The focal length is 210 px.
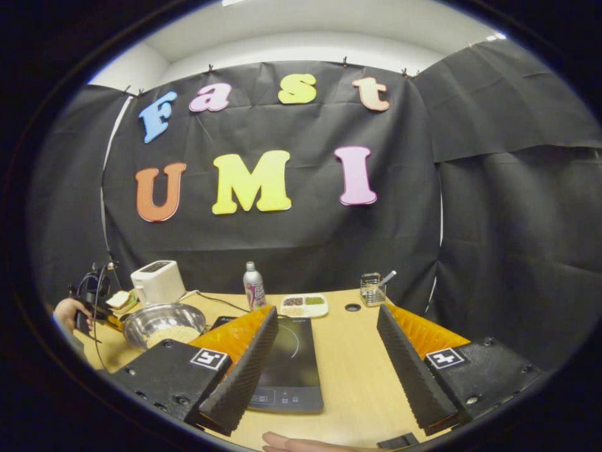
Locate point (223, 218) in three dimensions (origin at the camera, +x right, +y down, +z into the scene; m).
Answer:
(-0.355, -0.038, 0.875)

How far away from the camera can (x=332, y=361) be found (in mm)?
351

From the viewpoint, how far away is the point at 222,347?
0.281 ft

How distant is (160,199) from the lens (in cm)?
82.7

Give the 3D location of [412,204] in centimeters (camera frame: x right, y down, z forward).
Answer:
(52.3, -12.0, 84.2)

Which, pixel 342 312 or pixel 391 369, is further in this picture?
pixel 342 312

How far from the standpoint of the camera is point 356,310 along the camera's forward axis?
588 mm

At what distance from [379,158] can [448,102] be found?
56.3cm

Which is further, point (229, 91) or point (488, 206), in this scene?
point (229, 91)

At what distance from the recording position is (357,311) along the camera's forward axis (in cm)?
57.9

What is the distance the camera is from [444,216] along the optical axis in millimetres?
787

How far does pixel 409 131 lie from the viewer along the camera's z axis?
2.710ft

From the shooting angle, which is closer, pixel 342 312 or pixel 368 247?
pixel 342 312

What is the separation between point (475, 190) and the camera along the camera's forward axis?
0.59m

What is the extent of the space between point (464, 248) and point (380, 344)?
0.64 metres

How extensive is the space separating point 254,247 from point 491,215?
102.7 cm

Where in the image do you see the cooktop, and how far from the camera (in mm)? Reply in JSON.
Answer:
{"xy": [291, 361], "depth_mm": 332}

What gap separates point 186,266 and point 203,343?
37.04 inches
